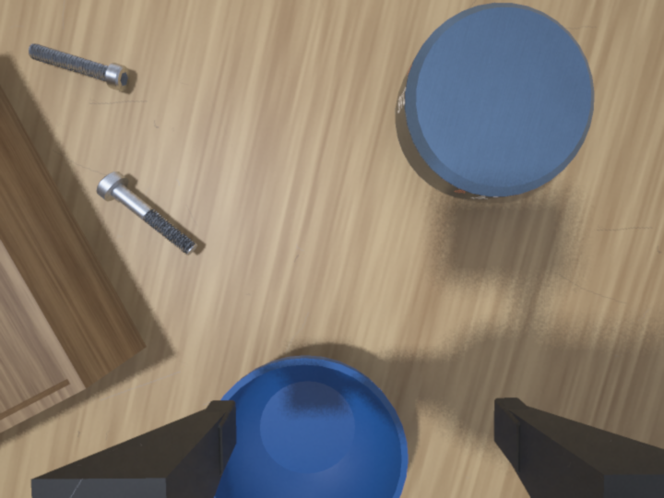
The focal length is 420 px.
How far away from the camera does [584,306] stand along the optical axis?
22.3cm

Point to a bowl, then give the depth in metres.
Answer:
(314,434), 0.222 metres

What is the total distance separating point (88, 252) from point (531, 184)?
0.218 metres

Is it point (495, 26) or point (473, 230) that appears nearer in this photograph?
point (495, 26)

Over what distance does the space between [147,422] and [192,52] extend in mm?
197

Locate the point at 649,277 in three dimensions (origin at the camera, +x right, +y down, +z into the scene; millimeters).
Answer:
(170, 15, 223)

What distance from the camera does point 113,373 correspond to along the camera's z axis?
0.222 m

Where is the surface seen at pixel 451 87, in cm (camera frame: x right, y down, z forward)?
(5.2, -7.0, 18.1)

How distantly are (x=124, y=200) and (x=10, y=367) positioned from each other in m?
0.109

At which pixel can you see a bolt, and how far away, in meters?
[121, 192], 0.205 meters

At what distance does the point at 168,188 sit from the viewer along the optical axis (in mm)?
217

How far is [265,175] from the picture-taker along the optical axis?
0.217 metres

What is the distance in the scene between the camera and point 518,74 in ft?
0.594

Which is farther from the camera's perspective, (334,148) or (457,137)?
(334,148)

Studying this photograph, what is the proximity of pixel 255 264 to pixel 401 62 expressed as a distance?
129 millimetres

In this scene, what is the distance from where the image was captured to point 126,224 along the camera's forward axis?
217mm

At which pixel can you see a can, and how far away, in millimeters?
[494,102], 182 millimeters

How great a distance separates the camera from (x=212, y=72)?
0.700 ft

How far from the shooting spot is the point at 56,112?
21.3cm
